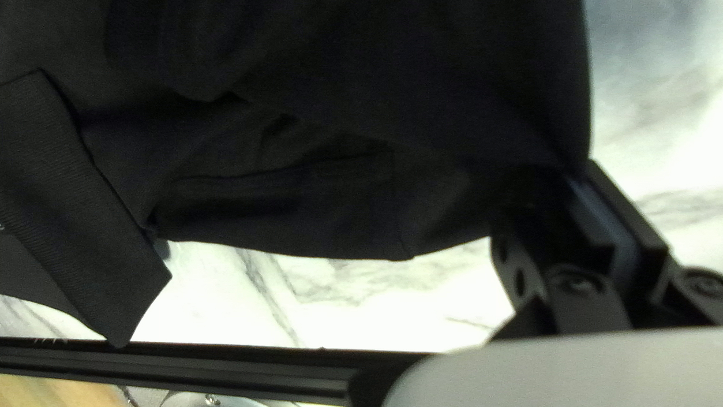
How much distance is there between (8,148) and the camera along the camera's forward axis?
0.24 metres

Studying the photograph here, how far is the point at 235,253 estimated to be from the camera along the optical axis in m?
0.27

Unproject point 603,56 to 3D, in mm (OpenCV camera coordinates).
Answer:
(63, -39, 172)

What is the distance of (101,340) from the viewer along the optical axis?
35.3cm

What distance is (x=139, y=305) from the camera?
27.5cm

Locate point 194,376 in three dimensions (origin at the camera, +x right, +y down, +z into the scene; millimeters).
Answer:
(-93, 97, 342)

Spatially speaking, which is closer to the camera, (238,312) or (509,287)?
(509,287)

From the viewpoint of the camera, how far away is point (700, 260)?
201 mm

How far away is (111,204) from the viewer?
247 mm

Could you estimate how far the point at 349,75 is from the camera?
0.18 meters

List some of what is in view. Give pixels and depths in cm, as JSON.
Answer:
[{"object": "black rail", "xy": [181, 363], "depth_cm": 32.7}]

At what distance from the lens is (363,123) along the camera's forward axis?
7.12 inches

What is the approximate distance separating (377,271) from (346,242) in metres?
0.04

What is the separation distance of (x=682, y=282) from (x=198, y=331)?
0.805ft

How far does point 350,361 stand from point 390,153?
0.13m

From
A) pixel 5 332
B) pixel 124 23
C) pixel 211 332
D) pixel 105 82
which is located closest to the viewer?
pixel 124 23

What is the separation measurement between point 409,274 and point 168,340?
152mm

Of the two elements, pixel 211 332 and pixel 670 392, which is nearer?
pixel 670 392
